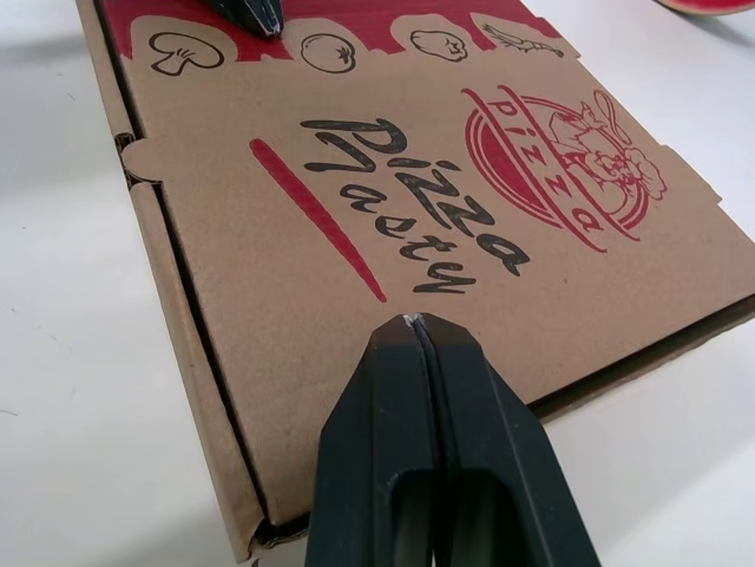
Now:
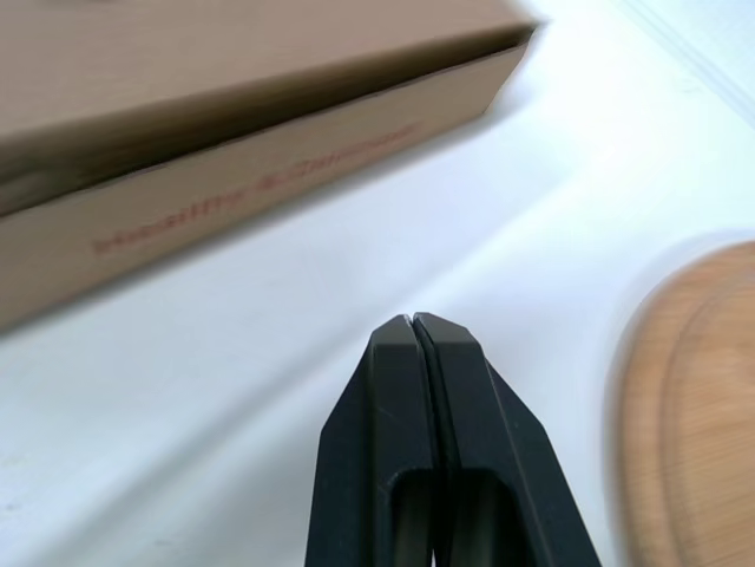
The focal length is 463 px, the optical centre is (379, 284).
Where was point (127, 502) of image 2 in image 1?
out of view
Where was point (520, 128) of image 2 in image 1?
[728, 362]
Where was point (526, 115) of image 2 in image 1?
[732, 347]
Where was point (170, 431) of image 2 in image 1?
out of view
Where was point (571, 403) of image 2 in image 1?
out of view
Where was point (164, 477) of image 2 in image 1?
out of view
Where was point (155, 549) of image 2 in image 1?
out of view
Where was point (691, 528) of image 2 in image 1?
out of view
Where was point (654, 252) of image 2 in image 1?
out of view
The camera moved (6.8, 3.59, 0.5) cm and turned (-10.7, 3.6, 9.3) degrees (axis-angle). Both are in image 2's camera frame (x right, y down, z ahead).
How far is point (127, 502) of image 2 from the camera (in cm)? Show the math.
Same point in image 1: out of view, so can't triangulate
Depth ~ 10.1 cm
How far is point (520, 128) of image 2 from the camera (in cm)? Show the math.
Same point in image 1: (728, 362)
Lens distortion: small
Corrected for the turn = (728, 362) rotated by (10.7, -3.6, -9.3) degrees = (684, 221)
Parallax in x = 684 - 520 = 164 px
Pixels from centre = 684 - 379 = 305 px
Depth = (focal length * move right - pixels from centre * move ahead) / parallax = (463 * 6.8 - 305 * 0.5) / 164 = (3148.4 - 152.5) / 164 = 2995.9 / 164 = 18.3 cm
